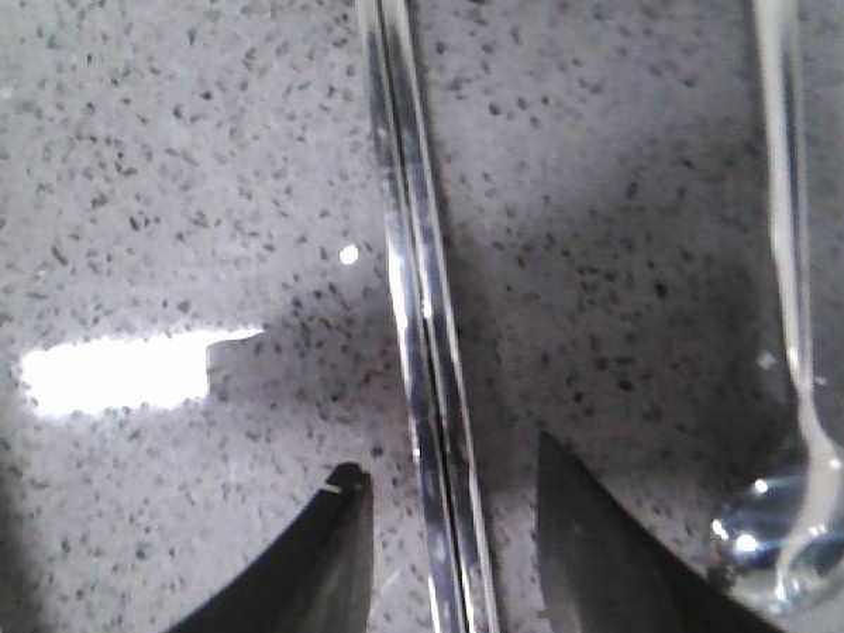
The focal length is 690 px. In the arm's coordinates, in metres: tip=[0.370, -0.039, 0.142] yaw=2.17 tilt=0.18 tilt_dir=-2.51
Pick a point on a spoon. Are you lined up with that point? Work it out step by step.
Spoon: pixel (793, 535)
Going straight down, the gripper lands at: (463, 450)
Error right in the image: about 0.070 m
Error up in the image: about -0.023 m
Image right, in the arm's axes = (cos(yaw), sin(yaw)) = (cos(2.17), sin(2.17)) = (-0.564, 0.826)
Image up, in the arm's axes = (-sin(yaw), cos(yaw)) = (-0.826, -0.564)
Move = error right * image right + error up * image up = 0.070 * (-0.564, 0.826) + (-0.023) * (-0.826, -0.564) = (-0.020, 0.071) m
New position = tip + move = (0.370, -0.039) + (-0.020, 0.071) = (0.350, 0.032) m
Length of the move = sqrt((-0.020)^2 + 0.071^2) = 0.074 m
Lined up (within 0.02 m)? 0.074 >= 0.02, so no
